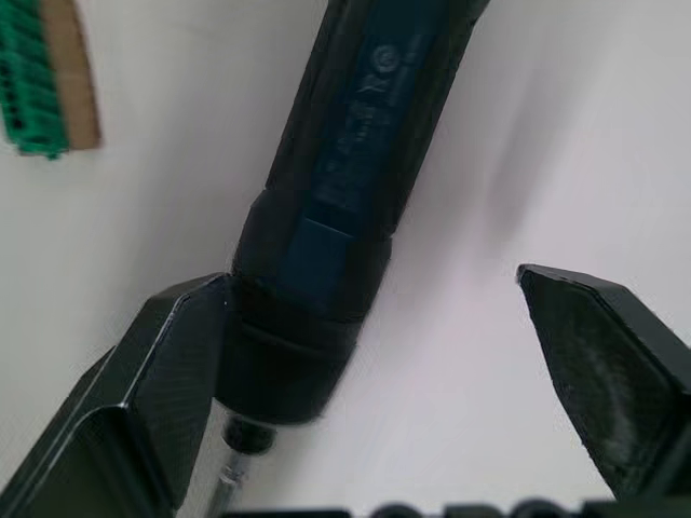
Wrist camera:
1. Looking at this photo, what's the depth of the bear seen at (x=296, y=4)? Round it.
I can't see the bear here.
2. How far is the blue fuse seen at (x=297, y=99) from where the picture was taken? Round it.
I don't see a blue fuse.
3. What's the depth to pixel (x=136, y=255)? Round it.
The camera is 13 centimetres from pixel (x=136, y=255).
